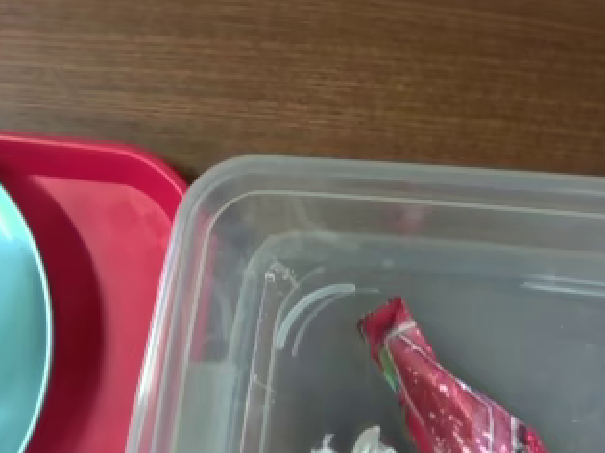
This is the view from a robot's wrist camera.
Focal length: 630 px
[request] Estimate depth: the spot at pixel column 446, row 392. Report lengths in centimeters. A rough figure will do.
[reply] 22 cm
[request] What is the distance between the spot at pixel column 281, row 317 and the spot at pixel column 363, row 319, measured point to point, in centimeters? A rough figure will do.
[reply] 3 cm
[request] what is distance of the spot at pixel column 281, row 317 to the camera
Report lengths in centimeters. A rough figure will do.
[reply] 24 cm
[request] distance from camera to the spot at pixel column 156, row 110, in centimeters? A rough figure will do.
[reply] 27 cm
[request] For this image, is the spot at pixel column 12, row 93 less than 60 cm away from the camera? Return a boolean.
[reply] true
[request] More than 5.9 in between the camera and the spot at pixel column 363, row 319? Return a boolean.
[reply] true
